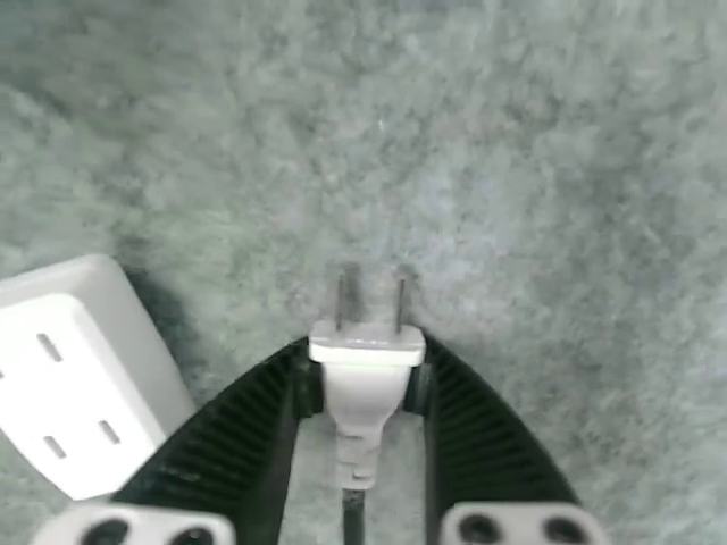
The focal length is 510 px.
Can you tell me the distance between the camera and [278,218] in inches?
4.54

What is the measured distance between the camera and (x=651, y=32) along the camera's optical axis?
10.4cm

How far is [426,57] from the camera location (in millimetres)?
104

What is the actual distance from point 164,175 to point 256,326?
0.134 feet

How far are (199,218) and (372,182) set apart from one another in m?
0.04

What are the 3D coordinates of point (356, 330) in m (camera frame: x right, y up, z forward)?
(0.000, -0.015, 0.121)

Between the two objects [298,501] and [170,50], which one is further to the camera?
[298,501]

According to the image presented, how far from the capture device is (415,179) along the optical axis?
11.4 centimetres

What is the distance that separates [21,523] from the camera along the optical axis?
0.14 m

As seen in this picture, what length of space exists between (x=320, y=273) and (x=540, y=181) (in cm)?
5.4

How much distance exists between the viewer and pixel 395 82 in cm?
10.5

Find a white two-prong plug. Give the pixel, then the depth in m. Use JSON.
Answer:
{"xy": [366, 361], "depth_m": 0.114}

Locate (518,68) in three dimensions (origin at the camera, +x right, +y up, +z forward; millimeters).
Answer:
(33, 41, 106)

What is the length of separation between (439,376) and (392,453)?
0.147ft

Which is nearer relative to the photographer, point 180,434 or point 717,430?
point 180,434

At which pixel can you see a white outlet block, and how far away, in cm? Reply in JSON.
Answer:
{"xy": [72, 387], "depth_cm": 10.8}

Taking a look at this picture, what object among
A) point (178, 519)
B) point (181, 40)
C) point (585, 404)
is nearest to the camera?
point (178, 519)

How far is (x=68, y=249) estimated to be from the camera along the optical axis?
115 millimetres

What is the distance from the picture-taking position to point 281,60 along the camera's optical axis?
10.2 cm
